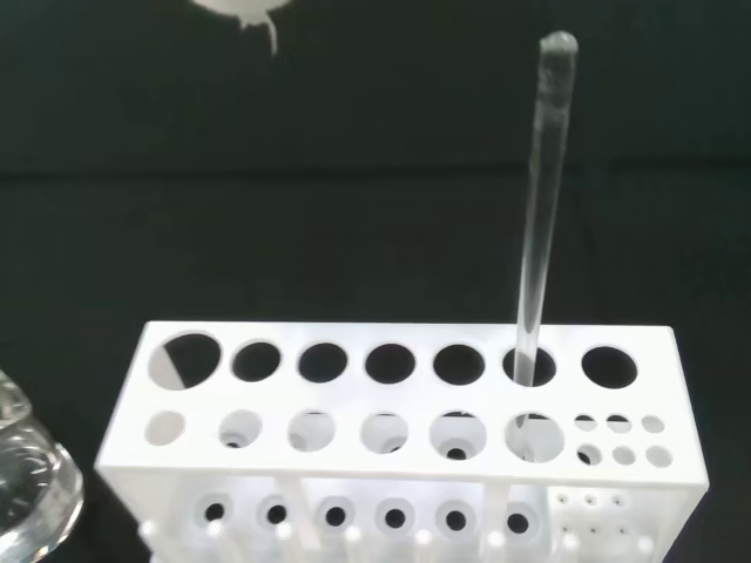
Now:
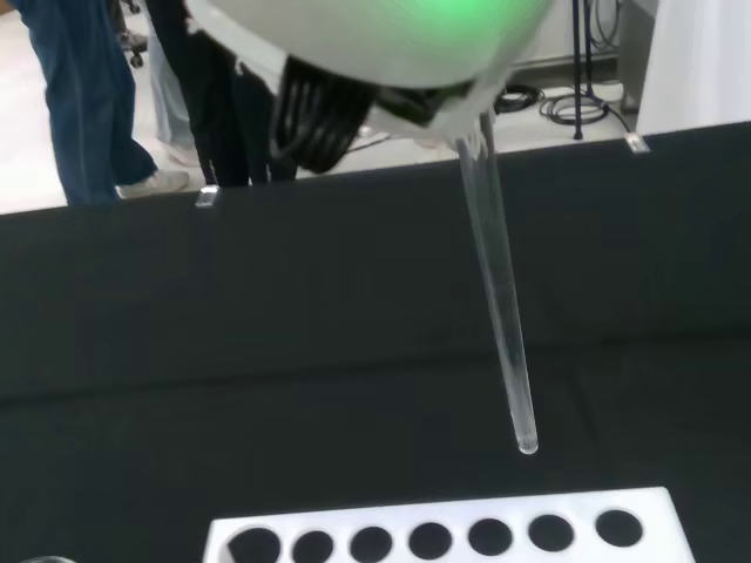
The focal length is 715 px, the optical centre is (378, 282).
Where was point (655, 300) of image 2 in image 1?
[689, 124]
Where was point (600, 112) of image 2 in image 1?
out of view
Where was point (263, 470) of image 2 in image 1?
[226, 277]
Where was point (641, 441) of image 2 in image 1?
[647, 278]
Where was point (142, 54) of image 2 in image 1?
out of view
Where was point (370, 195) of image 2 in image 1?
out of view
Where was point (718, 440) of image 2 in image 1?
[735, 283]
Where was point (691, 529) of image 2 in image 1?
[688, 375]
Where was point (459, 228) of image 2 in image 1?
[476, 26]
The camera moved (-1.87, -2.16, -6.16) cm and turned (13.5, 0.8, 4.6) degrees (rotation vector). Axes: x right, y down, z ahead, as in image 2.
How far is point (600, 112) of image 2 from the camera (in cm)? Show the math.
Match in image 1: out of view, so can't triangulate
Estimated depth ≈ 248.1 cm
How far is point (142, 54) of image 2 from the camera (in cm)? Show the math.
Match in image 1: out of view, so can't triangulate
Estimated depth ≈ 366.2 cm
